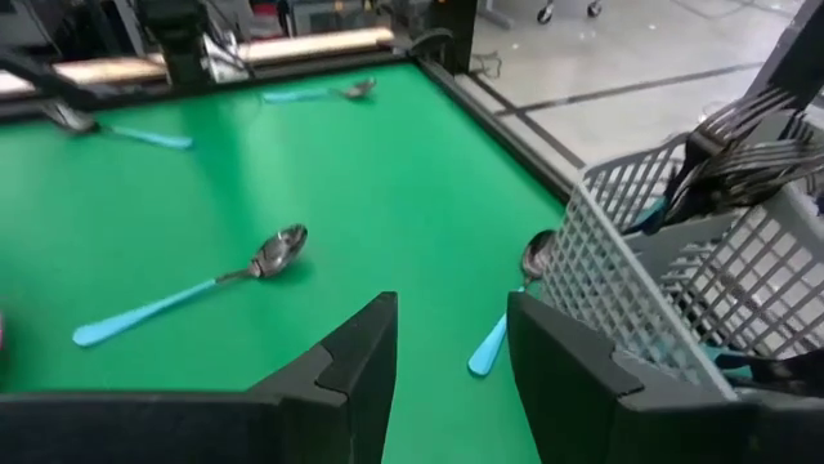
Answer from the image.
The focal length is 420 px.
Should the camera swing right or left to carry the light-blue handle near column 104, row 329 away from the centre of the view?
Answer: Right
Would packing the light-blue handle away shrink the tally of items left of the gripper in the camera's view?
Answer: Yes
